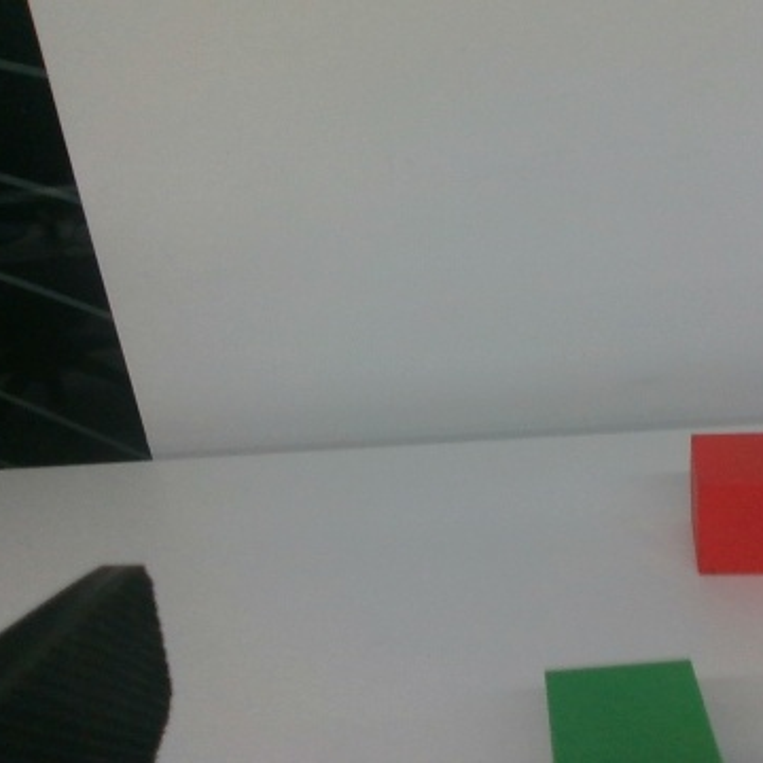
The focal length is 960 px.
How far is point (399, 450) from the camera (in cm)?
58.2
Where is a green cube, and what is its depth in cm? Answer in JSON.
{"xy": [626, 713], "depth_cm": 30.3}
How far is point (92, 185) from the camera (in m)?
0.575
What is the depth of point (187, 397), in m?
0.630
